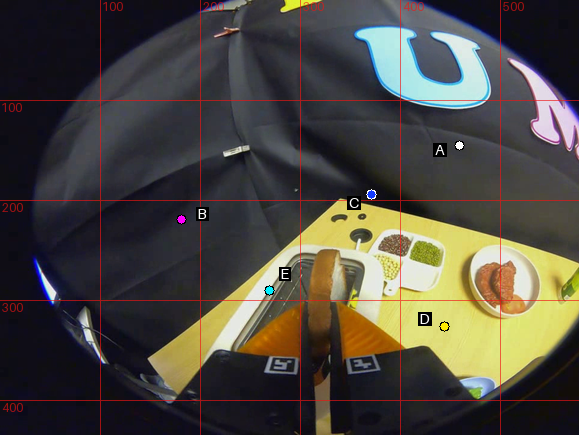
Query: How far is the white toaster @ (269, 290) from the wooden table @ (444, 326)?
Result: 28.5 centimeters.
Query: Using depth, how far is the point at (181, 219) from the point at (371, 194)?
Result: 65.2 centimeters.
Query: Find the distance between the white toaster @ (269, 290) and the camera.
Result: 18.6 centimeters.
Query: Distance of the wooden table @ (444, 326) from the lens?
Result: 19.3 centimeters.
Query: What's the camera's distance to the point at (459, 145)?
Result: 30.7 centimeters.
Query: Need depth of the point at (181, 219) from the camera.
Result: 63.5 centimeters.
